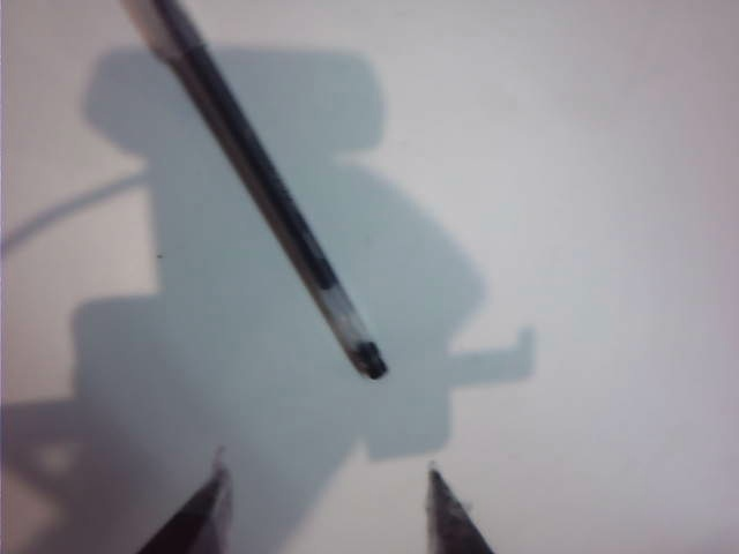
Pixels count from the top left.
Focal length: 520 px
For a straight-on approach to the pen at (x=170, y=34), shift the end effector 2.0 inches left and 2.4 inches up.
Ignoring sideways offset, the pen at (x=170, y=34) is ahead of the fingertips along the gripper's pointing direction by 4.0 inches.
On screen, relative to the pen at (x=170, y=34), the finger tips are lower.
